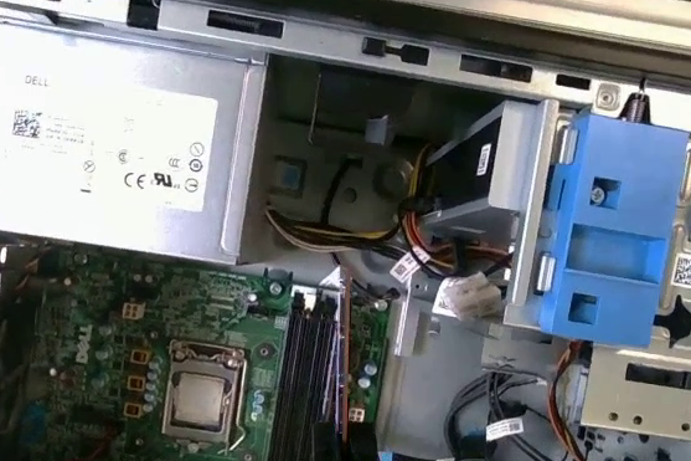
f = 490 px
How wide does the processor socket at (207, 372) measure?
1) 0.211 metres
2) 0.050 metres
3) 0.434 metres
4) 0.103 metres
2)
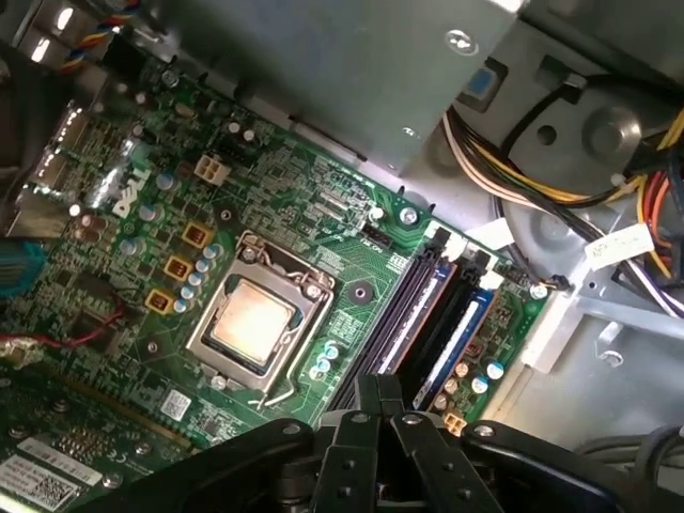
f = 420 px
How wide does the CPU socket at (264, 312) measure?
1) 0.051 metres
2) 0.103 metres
1)
